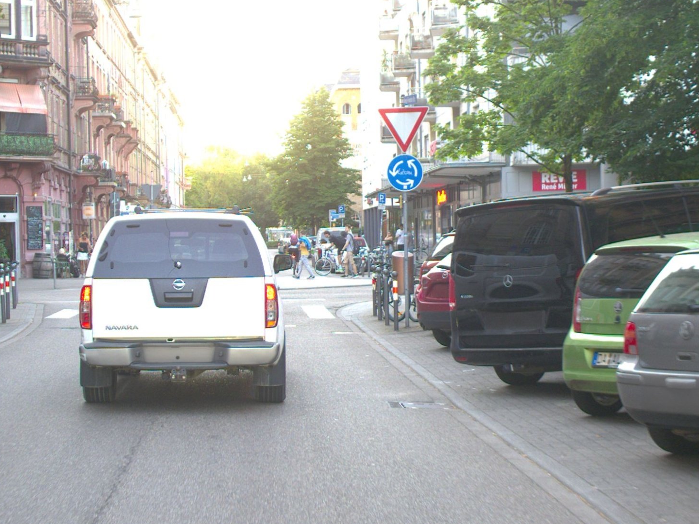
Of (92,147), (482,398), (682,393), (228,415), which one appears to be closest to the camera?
(682,393)

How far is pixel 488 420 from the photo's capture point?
46.0 ft

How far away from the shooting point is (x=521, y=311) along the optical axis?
1549 centimetres

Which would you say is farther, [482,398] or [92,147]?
[92,147]

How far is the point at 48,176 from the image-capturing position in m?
61.2

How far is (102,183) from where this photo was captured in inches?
2922

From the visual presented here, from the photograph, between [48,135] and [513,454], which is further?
[48,135]

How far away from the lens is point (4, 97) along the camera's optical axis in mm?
58977

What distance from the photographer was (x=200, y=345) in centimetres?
1397

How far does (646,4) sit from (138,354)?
14299 millimetres

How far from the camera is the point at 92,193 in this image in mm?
74059

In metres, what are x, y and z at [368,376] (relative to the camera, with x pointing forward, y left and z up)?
(18.37, -0.21, -1.27)

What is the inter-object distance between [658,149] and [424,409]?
10.4m

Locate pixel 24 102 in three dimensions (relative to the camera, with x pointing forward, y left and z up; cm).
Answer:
(5953, 1185, 578)

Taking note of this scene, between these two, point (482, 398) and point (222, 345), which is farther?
point (482, 398)

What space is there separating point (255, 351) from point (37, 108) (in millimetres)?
47741

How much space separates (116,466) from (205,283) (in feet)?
9.99

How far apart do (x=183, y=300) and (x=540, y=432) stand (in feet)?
10.5

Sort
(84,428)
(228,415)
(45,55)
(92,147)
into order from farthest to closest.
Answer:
(92,147), (45,55), (228,415), (84,428)

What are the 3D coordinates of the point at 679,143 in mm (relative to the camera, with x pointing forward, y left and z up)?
(24636, -4930, 1757)

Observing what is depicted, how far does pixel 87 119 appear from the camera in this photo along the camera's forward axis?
242ft

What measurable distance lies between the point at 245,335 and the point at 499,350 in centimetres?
291

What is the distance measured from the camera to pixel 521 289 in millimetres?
15424
